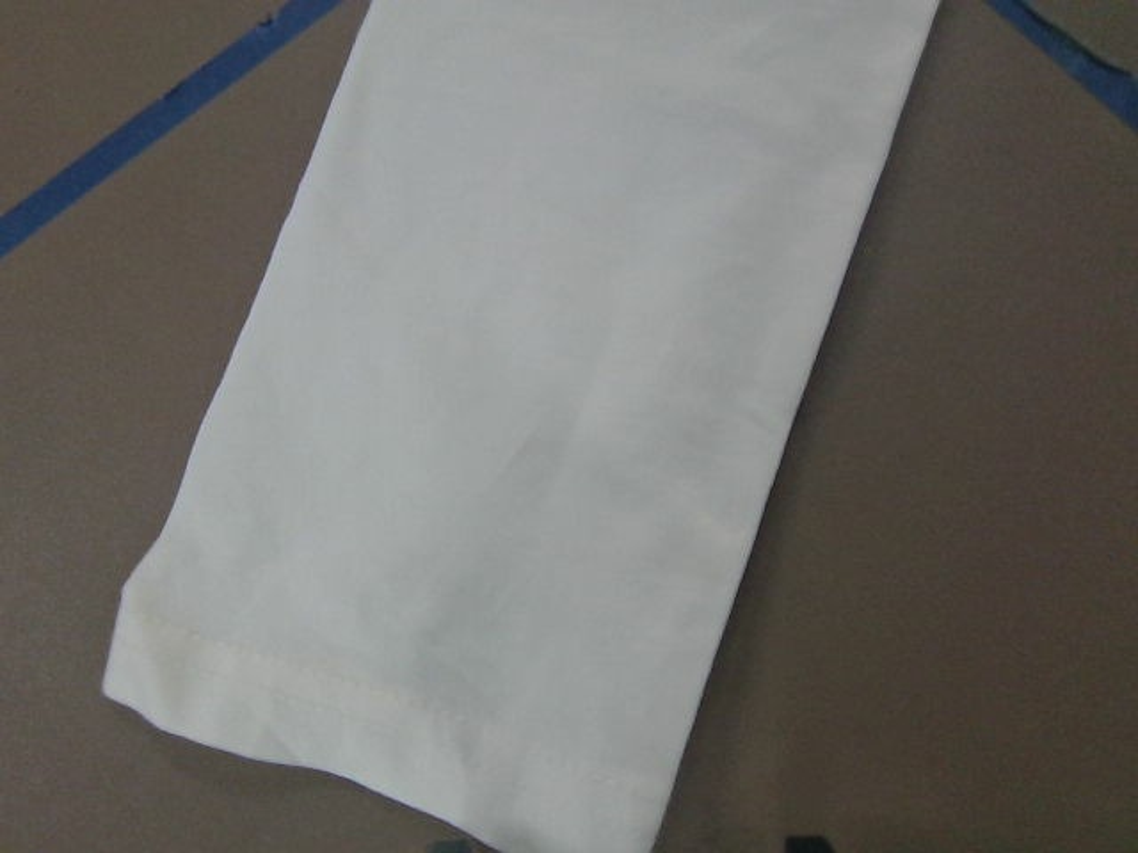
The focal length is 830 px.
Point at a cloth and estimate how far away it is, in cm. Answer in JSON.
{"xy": [436, 578], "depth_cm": 16.9}
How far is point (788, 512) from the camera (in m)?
0.165
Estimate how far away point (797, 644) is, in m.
0.160
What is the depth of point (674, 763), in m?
0.157
